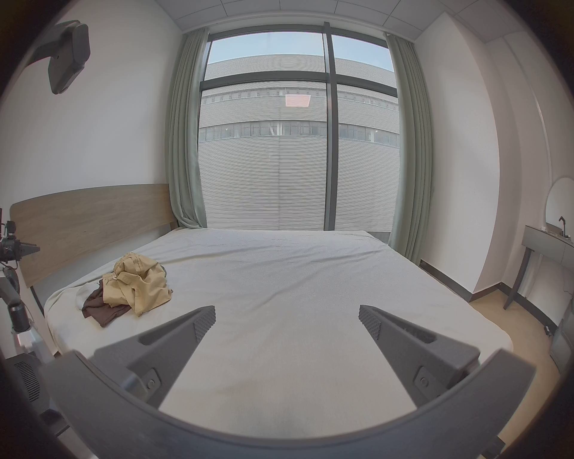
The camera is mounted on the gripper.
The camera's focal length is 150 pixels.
<question>Estimate the distance between the camera and the surface at (255, 154).</question>
<answer>Depth: 4.7ft.</answer>
<question>What's the 3D distance the surface at (401, 278) to the surface at (375, 224)?</question>
<answer>3.3ft</answer>
<question>Estimate the distance between the camera and the surface at (375, 224).</question>
<answer>Somewhere near 4.9ft.</answer>
<question>Need depth of the surface at (205, 143) from the camera.</question>
<answer>Approximately 4.5ft.</answer>
<question>At what distance from the camera does the surface at (401, 278) appear?</question>
<answer>Looks like 2.0ft.</answer>
<question>Is the surface at (285, 89) out past 2ft from the camera?</question>
<answer>Yes.</answer>
<question>Where along the depth axis is the surface at (172, 153), counting from the camera?</question>
<answer>Maybe 4.0ft.</answer>
